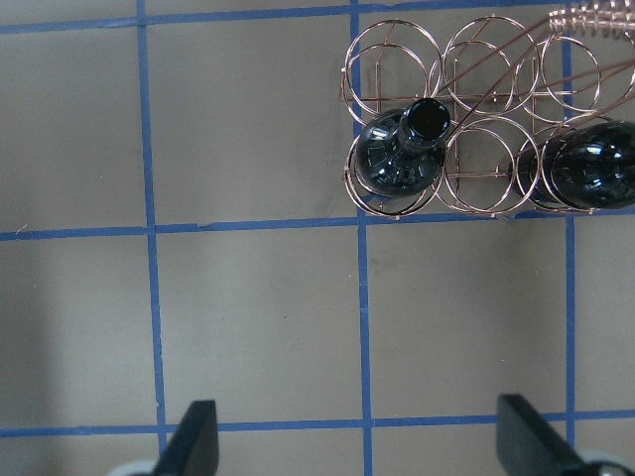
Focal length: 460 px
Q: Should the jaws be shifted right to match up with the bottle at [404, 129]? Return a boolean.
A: True
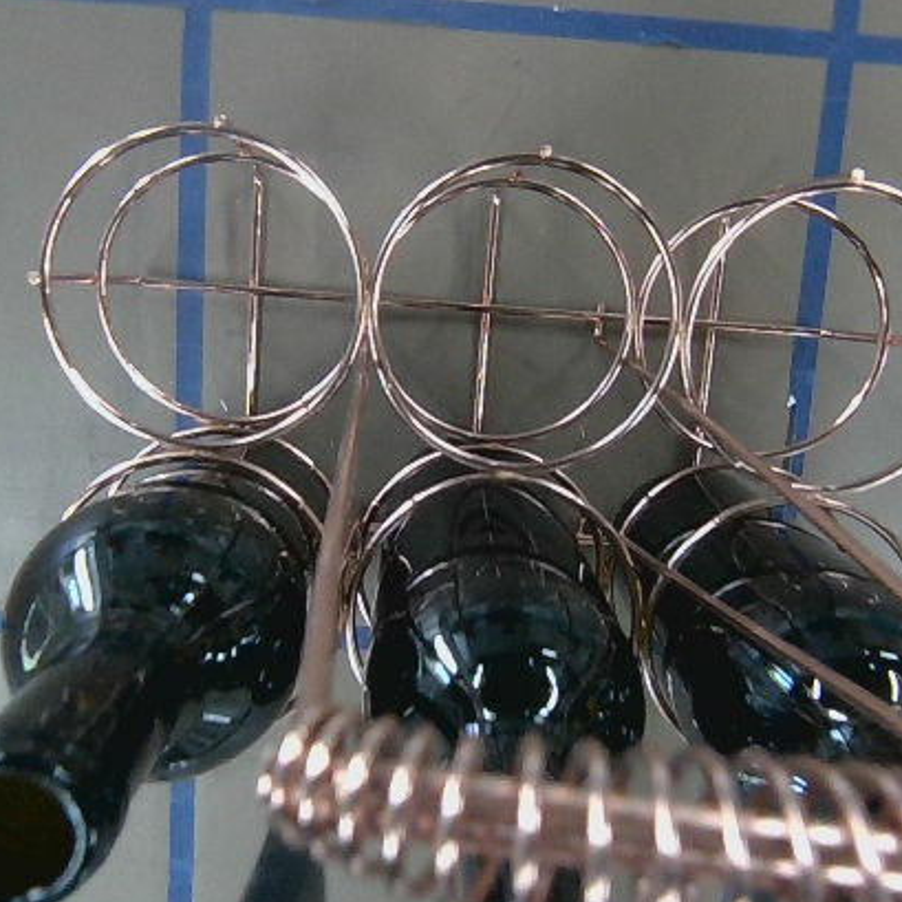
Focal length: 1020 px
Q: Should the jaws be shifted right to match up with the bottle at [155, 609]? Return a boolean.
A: False
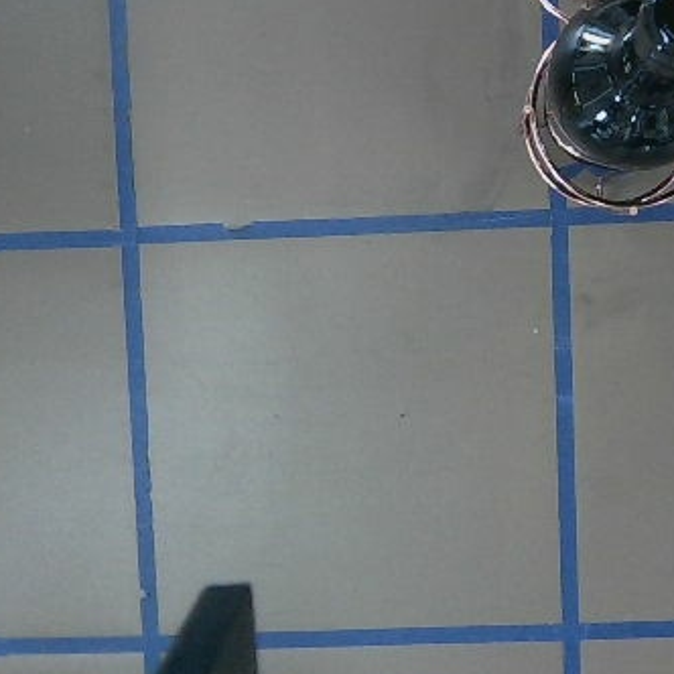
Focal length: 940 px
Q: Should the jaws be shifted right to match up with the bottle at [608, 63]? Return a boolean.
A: True
